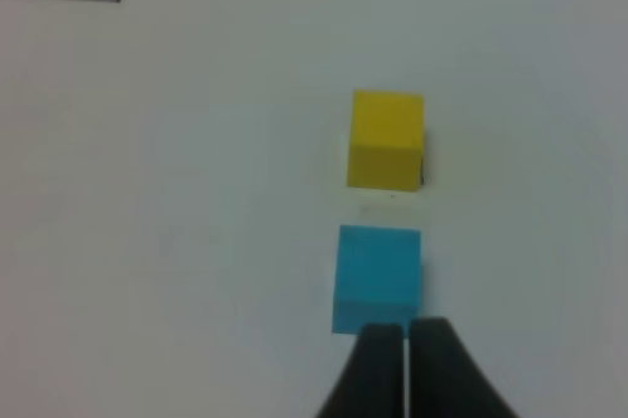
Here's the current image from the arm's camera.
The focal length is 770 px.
> From the tips of the fingers, how far forward along the approach axis is the small matte yellow cube @ x=386, y=152?
Options: 4.1 cm | 7.8 cm | 27.8 cm | 14.7 cm
27.8 cm
> Along the approach axis, how far is the blue cube @ x=377, y=285 ahead of the jaws?
Options: 4.5 cm | 9.7 cm | 2.1 cm | 20.6 cm
20.6 cm
